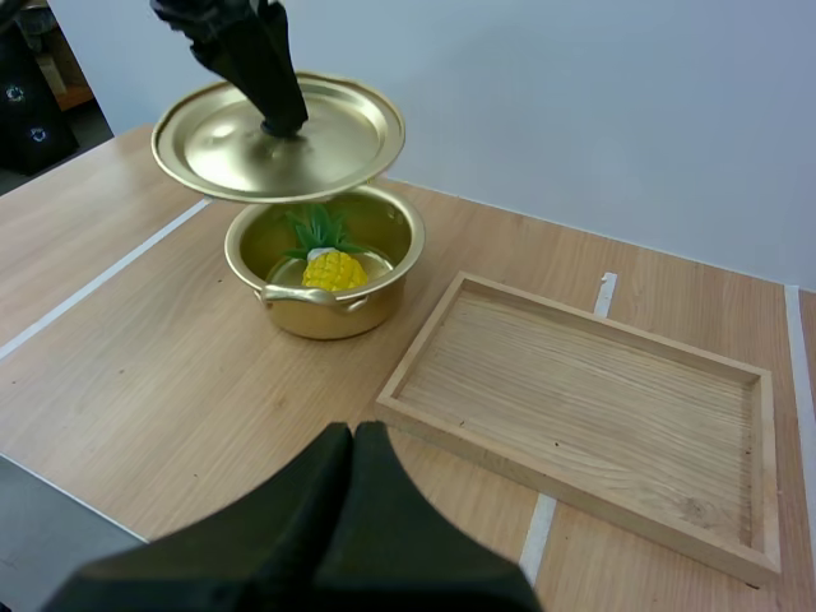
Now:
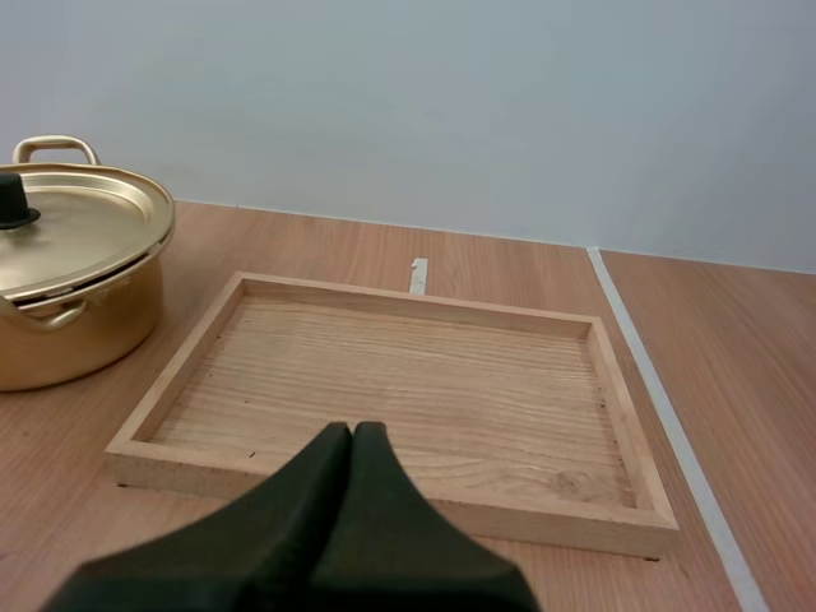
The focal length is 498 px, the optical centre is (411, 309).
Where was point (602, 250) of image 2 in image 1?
[802, 290]
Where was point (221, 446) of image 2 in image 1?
[441, 412]
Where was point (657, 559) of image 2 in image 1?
[757, 587]
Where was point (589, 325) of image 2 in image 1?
[757, 377]
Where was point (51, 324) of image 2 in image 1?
[349, 309]
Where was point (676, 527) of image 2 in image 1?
[779, 571]
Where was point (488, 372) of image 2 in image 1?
[650, 399]
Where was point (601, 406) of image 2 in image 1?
[746, 452]
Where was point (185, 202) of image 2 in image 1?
[418, 187]
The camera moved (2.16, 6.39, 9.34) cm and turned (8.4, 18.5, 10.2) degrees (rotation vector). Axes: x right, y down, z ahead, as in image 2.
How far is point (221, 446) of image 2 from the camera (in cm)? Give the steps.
In image 1: (441, 412)
Lens distortion: small
With the camera's turn undone = (441, 412) rotated by (-8.4, -18.5, -10.2) degrees = (302, 503)
Shift in x = 302 - 221 = 81 px
Pixels from centre = 302 - 411 = -109 px
Depth = (focal length × move right - pixels from centre × move ahead) / shift = (498 × 2.16 - (-109) × 9.34) / 81 = (1075.68 - (-1018.06)) / 81 = 2093.74 / 81 = 25.8 cm
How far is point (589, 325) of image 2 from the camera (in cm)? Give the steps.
In image 1: (757, 377)
Lens distortion: small
With the camera's turn undone = (757, 377) rotated by (-8.4, -18.5, -10.2) degrees = (573, 396)
Shift in y = 396 - 325 = 71 px
Pixels from centre = 396 - 309 = 87 px
Depth = (focal length × move down - pixels from centre × move ahead) / shift = (498 × 6.39 - 87 × 9.34) / 71 = (3182.22 - 812.58) / 71 = 2369.64 / 71 = 33.4 cm
